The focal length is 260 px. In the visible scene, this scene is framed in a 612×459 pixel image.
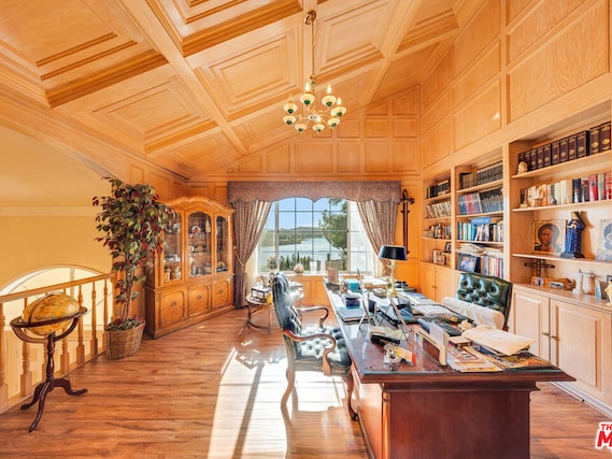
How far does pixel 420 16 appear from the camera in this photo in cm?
320

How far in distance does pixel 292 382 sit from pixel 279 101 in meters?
3.25

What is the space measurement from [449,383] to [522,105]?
2883 mm

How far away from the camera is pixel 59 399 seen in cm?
227

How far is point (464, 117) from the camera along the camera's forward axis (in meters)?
3.61

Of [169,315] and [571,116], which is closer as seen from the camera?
[571,116]

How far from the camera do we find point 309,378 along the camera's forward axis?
2.63 m

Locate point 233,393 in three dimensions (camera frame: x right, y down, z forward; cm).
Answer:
(-67, 151, 237)

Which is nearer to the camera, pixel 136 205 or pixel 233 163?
pixel 136 205

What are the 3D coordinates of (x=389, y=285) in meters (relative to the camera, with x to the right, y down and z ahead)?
(0.80, 0.53, 2.48)

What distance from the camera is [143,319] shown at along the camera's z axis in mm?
3310

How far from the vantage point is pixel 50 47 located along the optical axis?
76.3 inches

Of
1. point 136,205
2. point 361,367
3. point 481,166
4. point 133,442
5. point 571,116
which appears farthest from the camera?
point 481,166

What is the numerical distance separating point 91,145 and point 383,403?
3.64m

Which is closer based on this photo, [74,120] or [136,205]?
[74,120]

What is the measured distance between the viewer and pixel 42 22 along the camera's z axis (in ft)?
5.76

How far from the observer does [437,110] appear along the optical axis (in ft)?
14.2

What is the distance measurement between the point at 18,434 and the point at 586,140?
16.5 ft

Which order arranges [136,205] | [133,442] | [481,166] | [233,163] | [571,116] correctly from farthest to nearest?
[233,163], [481,166], [136,205], [571,116], [133,442]

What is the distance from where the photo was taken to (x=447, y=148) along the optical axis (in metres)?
3.99

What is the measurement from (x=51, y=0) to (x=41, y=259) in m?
4.75

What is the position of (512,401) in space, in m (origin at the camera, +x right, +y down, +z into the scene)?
(1.08, 0.90, 1.37)

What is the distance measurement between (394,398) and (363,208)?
3872 mm
